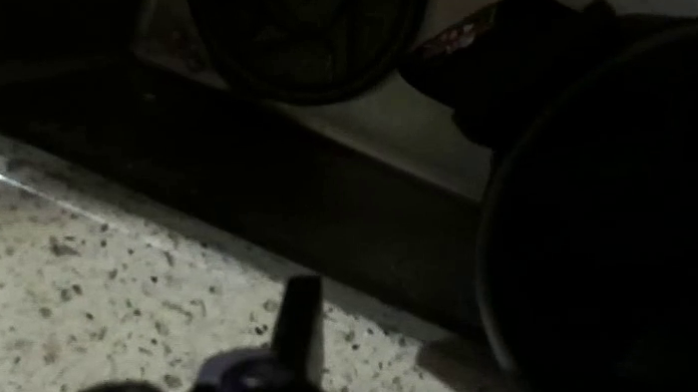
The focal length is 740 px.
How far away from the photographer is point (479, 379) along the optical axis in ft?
0.631

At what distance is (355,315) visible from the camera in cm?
19.6

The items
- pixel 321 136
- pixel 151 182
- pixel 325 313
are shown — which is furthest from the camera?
pixel 321 136

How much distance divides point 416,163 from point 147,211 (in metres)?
0.155

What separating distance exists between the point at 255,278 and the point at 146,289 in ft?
0.106

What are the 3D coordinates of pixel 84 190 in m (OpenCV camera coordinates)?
(-0.074, -0.001, 0.209)

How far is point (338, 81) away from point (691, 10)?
15.0 cm

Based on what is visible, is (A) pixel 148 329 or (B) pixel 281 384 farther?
(A) pixel 148 329

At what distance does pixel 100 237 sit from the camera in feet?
0.676

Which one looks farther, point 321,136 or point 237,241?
point 321,136

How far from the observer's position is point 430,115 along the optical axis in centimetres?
32.8

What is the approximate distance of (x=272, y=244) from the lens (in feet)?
0.702

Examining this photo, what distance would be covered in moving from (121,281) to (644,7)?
0.233 meters

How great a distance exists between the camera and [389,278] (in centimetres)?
22.2

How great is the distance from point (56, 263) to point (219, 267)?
4.9 centimetres

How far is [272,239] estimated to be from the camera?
8.62 inches

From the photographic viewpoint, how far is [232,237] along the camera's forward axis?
0.692 feet

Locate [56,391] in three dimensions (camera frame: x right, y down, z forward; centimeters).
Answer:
(-8.8, 5.9, 22.4)

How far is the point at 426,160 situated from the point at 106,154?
0.148 meters

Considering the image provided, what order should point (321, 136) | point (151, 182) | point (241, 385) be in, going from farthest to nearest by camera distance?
point (321, 136), point (151, 182), point (241, 385)

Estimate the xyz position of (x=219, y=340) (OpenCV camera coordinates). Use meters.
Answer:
(-0.036, 0.040, 0.206)

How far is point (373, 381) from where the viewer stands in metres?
0.198

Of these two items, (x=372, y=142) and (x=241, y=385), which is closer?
(x=241, y=385)
